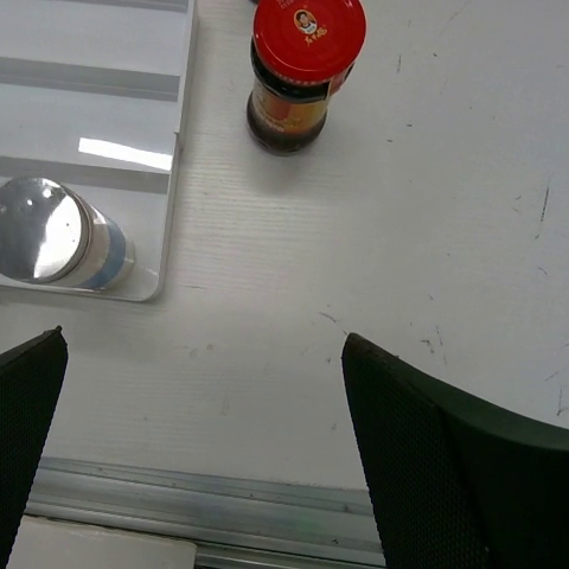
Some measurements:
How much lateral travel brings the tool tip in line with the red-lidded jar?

5.5 cm to the right

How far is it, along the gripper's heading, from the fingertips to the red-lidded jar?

20.0 cm

